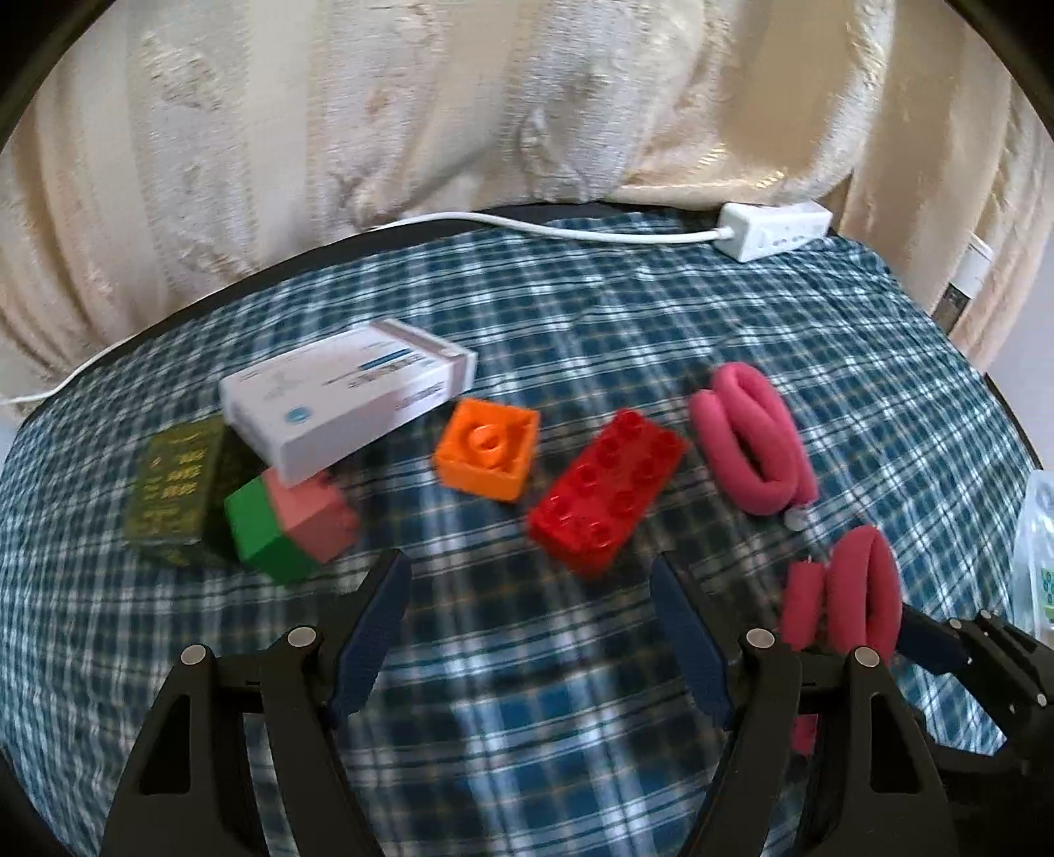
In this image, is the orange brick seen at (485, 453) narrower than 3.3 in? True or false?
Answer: True
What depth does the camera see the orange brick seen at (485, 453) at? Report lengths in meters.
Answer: Approx. 0.147 m
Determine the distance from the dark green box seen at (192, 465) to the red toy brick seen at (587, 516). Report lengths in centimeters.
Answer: Approx. 17.0 cm
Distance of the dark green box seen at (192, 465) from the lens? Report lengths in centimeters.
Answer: Approx. 13.4 cm
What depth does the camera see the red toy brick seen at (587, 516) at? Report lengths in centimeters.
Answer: Approx. 13.5 cm
